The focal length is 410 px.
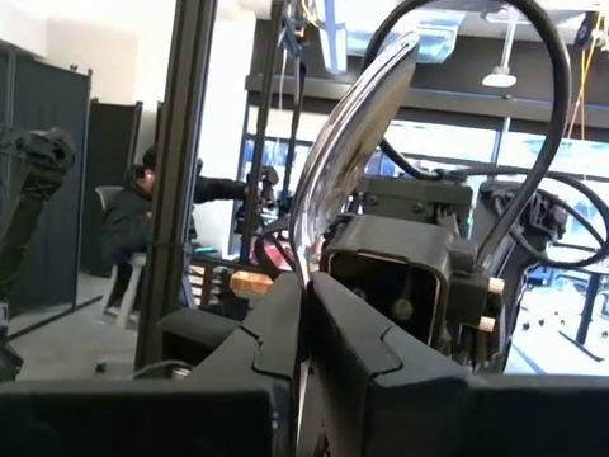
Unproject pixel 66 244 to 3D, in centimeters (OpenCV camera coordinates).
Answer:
(-180.4, 12.0, 299.1)

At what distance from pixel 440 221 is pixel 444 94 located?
4325 mm

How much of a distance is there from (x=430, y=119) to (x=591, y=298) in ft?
7.022

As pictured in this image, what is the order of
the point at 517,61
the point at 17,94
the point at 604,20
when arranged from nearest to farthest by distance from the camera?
the point at 17,94, the point at 604,20, the point at 517,61

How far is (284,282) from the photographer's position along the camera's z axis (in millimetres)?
99

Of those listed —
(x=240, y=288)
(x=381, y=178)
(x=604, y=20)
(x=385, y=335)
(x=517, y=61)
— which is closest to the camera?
(x=385, y=335)

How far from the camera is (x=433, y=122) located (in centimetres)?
416.4

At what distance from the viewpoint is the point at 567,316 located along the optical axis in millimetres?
3842

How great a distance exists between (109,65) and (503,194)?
3471 mm

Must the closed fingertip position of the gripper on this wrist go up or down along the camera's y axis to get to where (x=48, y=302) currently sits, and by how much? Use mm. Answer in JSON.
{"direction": "down", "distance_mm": 536}

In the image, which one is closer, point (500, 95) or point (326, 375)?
point (326, 375)

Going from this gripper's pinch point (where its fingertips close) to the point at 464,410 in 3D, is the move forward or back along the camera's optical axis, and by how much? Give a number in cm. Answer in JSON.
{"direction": "back", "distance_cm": 7.3}

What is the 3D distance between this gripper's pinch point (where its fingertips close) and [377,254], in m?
0.053

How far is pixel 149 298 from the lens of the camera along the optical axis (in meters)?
0.453

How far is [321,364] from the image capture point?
89 millimetres

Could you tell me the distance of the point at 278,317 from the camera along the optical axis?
0.078 m

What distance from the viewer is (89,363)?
7.844 ft

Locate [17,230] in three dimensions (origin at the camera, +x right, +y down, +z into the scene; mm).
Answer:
(-321, 2, 436)

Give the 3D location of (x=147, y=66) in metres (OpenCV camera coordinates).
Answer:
(-1.254, -1.294, 3.192)

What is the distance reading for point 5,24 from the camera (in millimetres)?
2720

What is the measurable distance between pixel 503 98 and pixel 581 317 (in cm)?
212.5

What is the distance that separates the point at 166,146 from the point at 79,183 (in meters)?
3.015

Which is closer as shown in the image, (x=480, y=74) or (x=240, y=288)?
(x=240, y=288)

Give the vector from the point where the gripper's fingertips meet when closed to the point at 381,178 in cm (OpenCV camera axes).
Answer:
(3.9, -4.5, 11.6)

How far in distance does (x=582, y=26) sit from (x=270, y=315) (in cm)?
471.7

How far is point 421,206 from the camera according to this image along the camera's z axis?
216 mm

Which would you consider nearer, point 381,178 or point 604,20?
point 381,178
